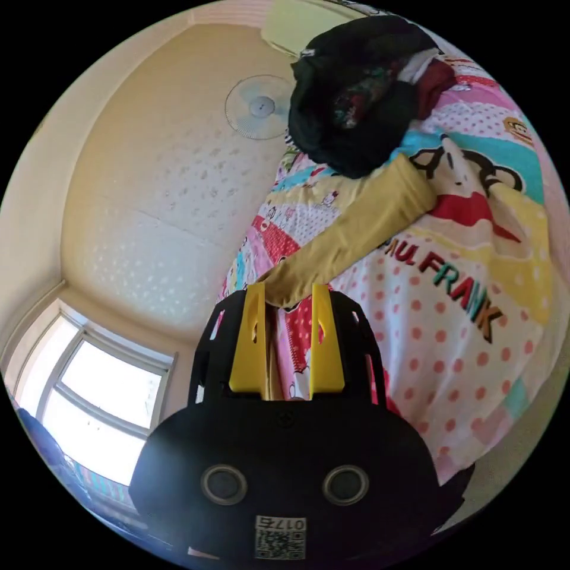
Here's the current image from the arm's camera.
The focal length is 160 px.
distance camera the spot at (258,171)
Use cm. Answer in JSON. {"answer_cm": 112.4}
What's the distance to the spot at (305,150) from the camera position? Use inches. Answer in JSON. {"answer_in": 12.3}
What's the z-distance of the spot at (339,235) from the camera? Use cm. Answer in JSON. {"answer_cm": 24.2}
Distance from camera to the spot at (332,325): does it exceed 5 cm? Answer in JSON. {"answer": true}
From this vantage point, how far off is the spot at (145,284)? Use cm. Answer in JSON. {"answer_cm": 130.2}
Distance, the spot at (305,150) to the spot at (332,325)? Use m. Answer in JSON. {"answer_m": 0.422}
